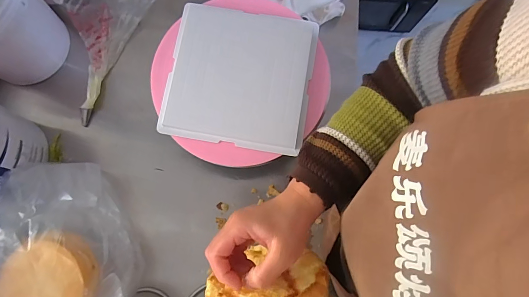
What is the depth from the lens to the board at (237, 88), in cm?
53.3
